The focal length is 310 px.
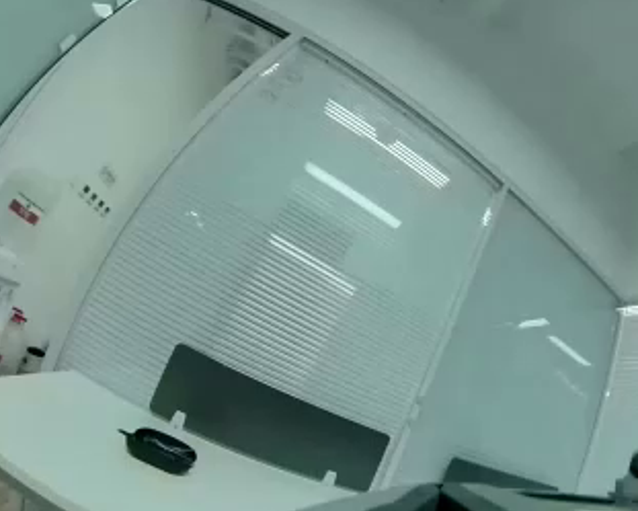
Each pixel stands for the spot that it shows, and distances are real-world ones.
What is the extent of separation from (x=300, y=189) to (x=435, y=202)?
0.58m

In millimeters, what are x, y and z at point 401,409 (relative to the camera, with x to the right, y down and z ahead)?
(278, 564, 1024)

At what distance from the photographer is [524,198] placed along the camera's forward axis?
141.9 centimetres

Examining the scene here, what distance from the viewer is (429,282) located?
3.961 ft

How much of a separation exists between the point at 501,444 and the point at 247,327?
116.8 cm

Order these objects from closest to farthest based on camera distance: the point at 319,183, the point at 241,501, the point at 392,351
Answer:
the point at 241,501
the point at 392,351
the point at 319,183

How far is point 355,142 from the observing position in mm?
1331

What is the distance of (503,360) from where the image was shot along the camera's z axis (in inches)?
45.13

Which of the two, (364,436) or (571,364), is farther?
(571,364)

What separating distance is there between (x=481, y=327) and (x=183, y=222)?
3.949 ft

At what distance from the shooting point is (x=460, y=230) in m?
1.31

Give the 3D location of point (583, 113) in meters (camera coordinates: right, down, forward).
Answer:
(1.761, -1.180, 1.714)

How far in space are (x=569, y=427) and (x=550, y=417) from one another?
18.6cm

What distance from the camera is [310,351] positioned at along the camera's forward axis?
105.1cm

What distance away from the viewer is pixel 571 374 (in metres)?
1.19

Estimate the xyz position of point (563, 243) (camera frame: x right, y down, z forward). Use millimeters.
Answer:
(1345, -146, 1425)

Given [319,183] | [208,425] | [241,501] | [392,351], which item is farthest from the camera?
[319,183]

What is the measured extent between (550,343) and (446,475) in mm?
875

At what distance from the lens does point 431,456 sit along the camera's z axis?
97.4 centimetres

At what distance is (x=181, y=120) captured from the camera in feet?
5.33

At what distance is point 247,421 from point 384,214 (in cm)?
90.4

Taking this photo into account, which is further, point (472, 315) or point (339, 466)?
point (472, 315)

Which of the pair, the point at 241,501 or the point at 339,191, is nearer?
the point at 241,501
